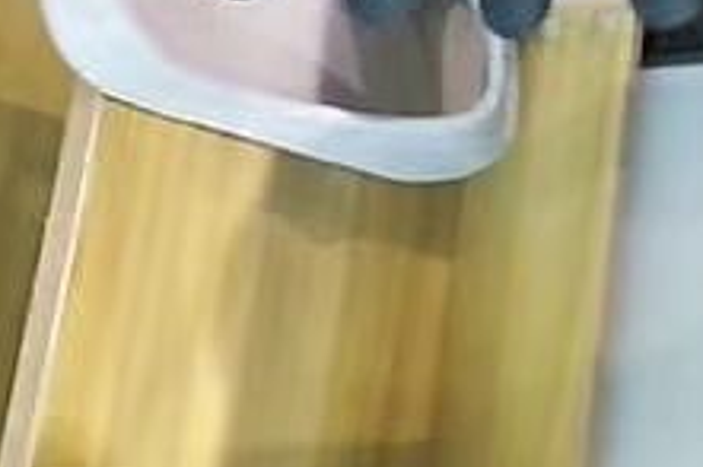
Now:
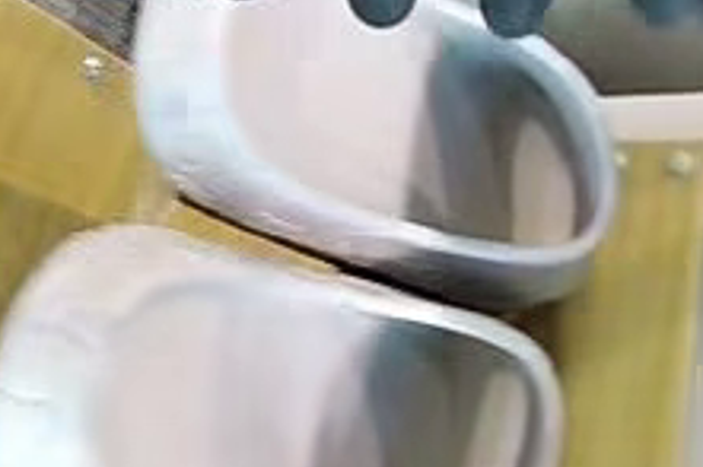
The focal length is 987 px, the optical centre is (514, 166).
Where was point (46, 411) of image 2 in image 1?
moved
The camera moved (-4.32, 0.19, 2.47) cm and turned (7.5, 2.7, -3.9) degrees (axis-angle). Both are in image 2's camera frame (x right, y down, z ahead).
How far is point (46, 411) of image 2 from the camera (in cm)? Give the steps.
Match in image 1: it moved, so can't triangulate
Depth by eye ~ 19.3 cm
